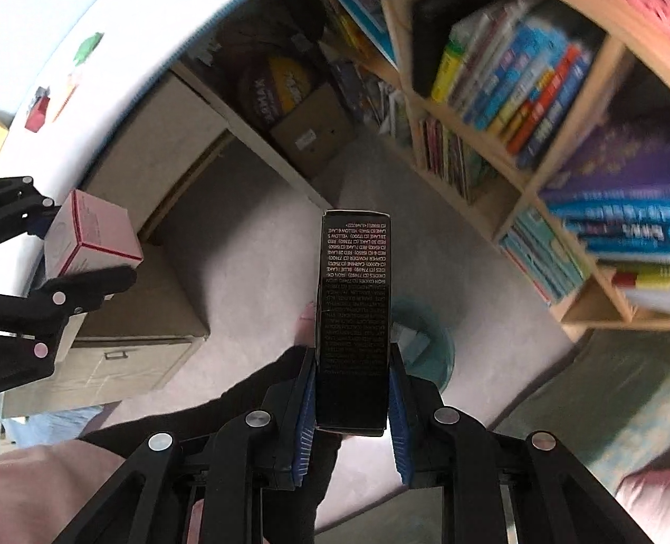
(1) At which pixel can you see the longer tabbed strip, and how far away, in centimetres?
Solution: Not in the image.
(2) Camera distance of the surface at (425,530)?
Solution: Roughly 48.1 cm.
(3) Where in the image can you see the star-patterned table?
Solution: Star-patterned table not found.
(4) Locate the teal bin and estimate the distance from the camera (centimetres).
Solution: (424,344), 77.4 cm
